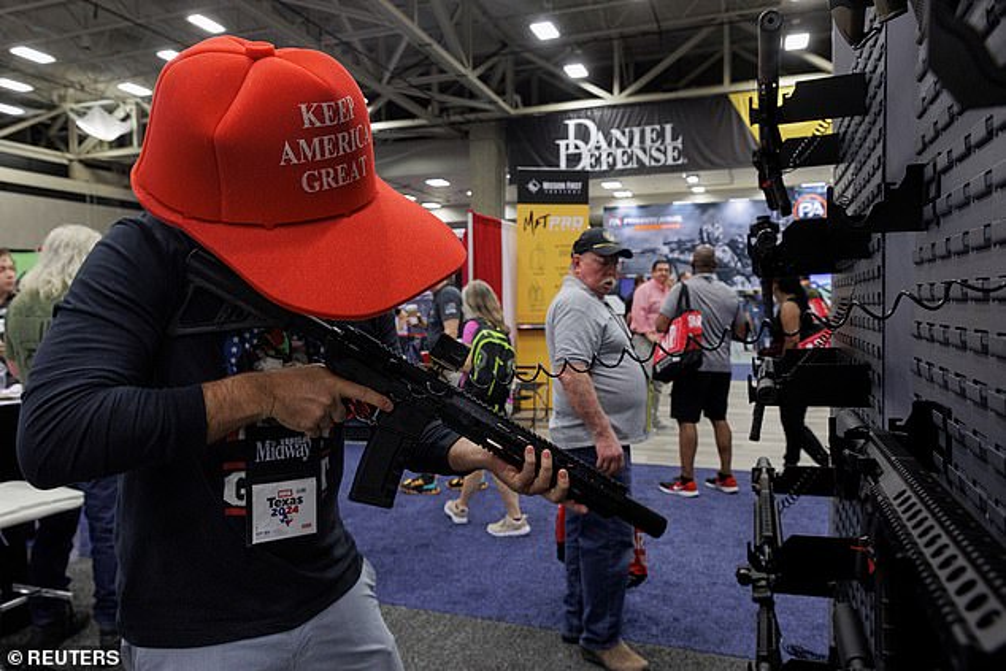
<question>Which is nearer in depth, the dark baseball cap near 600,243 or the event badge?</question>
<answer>The event badge.</answer>
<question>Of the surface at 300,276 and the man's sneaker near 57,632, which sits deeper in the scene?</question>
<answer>The man's sneaker near 57,632.</answer>
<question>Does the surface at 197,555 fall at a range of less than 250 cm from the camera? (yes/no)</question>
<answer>Yes.</answer>
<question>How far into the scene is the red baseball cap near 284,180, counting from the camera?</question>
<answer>145 cm.</answer>
